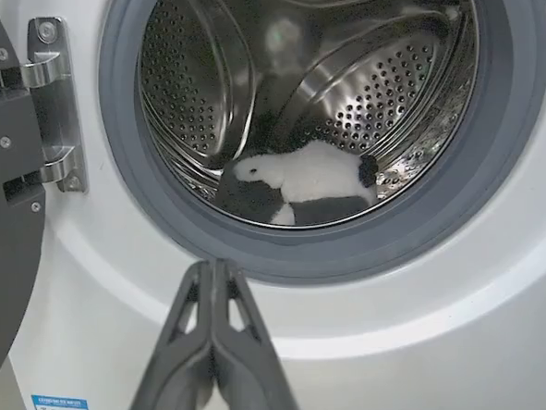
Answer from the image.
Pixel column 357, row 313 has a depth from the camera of 45 cm.
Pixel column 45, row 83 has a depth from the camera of 32 cm.
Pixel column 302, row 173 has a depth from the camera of 60 cm.
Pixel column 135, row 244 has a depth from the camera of 42 cm.
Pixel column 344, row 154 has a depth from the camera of 63 cm.
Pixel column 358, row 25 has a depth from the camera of 71 cm.
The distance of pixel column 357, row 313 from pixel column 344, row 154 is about 25 cm.
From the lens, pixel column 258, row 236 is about 49 cm away.
